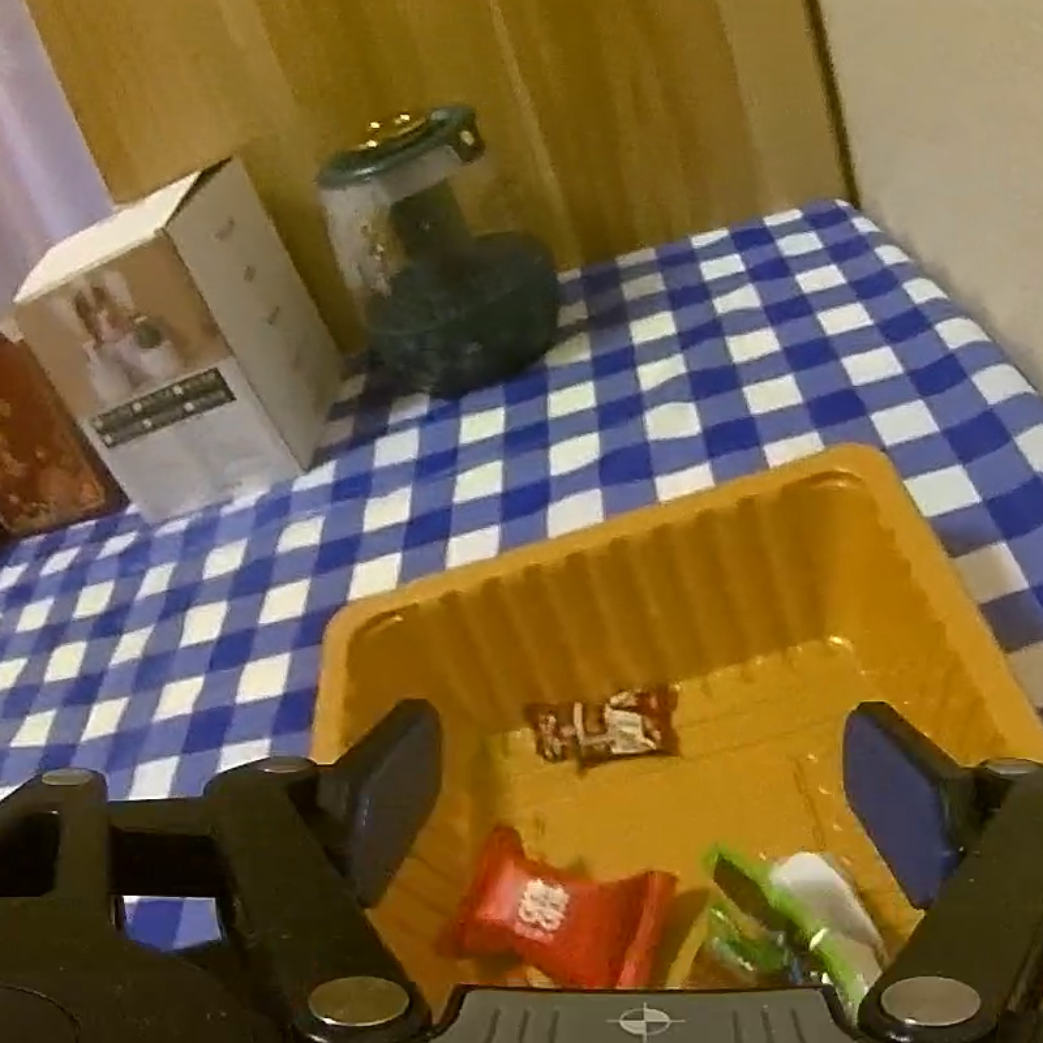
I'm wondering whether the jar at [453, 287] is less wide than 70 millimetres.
no
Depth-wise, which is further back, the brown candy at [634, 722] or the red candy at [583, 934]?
brown candy
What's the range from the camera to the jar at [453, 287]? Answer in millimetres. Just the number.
561
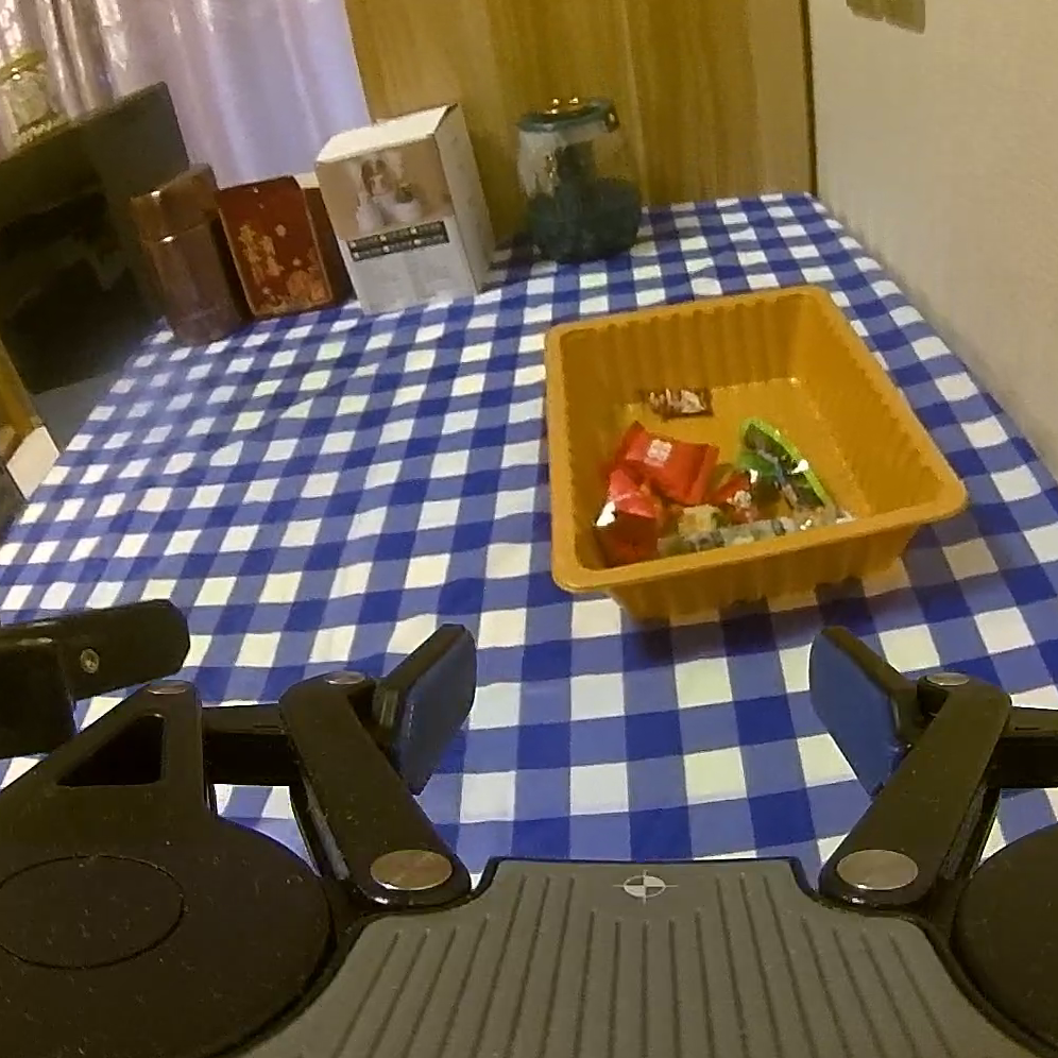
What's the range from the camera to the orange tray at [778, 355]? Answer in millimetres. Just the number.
605
